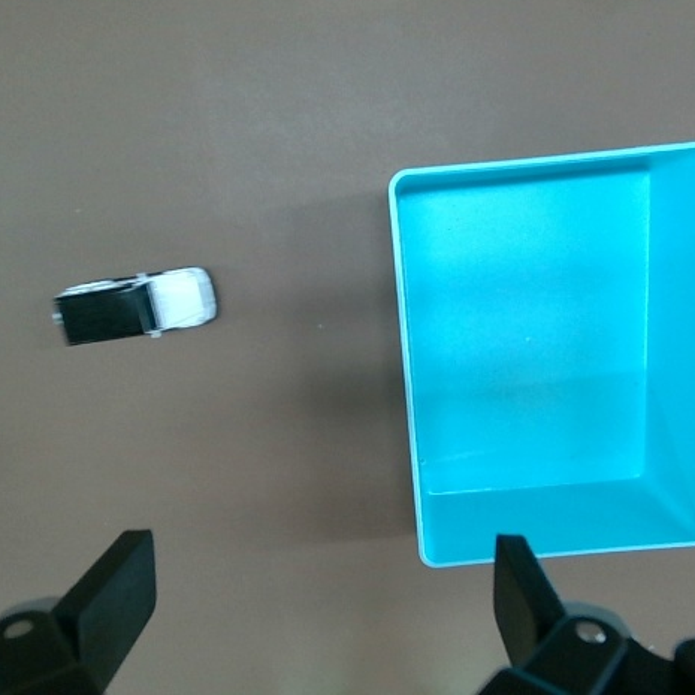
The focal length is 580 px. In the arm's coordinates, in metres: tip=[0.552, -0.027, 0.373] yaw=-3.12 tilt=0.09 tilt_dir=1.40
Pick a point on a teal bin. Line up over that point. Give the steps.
Teal bin: pixel (562, 280)
Spot straight below the gripper: (359, 318)
Error right in the image ≈ 0.184 m
Error up in the image ≈ 0.034 m
Image right, in the arm's axes = (cos(yaw), sin(yaw)) = (cos(-3.12), sin(-3.12)) = (-1.000, -0.022)
Image up, in the arm's axes = (-sin(yaw), cos(yaw)) = (0.022, -1.000)
Move = error right * image right + error up * image up = 0.184 * (-1.000, -0.022) + 0.034 * (0.022, -1.000) = (-0.183, -0.038) m
Goal = tip + move = (0.552, -0.027) + (-0.183, -0.038) = (0.369, -0.065) m
Length of the move = sqrt((-0.183)^2 + (-0.038)^2) = 0.187 m
Lined up before moving (within 0.02 m)? 0.187 >= 0.02, so no
